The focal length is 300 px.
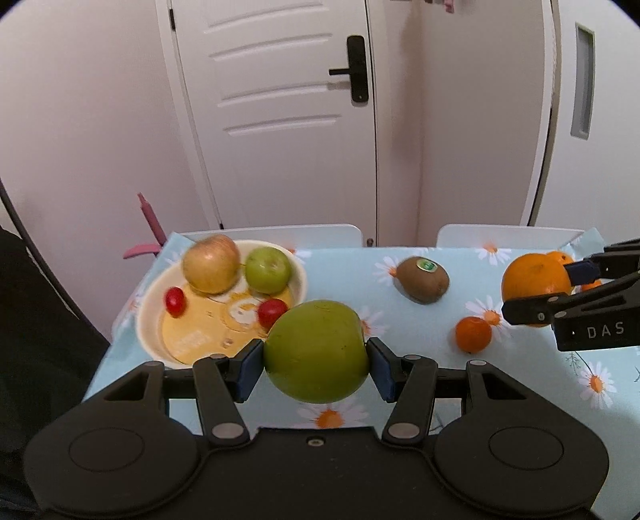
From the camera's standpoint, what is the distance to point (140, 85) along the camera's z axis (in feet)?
2.59

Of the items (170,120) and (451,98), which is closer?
(451,98)

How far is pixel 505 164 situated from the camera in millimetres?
448

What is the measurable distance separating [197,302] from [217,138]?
1.05 meters

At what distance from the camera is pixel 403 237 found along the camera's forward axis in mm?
1402

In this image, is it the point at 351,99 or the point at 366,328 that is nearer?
the point at 366,328

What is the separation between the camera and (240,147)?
3.832ft

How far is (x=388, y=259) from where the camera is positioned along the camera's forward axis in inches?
14.93

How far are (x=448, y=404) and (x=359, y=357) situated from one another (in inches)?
6.13

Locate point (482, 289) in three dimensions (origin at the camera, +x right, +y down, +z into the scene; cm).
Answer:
(20.3, 1.4, 32.3)

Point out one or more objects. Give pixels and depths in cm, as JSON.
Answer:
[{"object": "green apple", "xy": [316, 356], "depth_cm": 12.4}]

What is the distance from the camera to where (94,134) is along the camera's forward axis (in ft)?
2.06

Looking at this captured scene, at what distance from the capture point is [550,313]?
12.6 centimetres

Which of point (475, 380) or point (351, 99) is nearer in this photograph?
point (475, 380)

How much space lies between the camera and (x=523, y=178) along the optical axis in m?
0.39

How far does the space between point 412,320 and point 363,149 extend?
1007 millimetres

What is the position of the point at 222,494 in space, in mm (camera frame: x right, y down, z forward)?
(-17, 39, 42)

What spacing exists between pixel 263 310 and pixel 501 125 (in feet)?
1.75
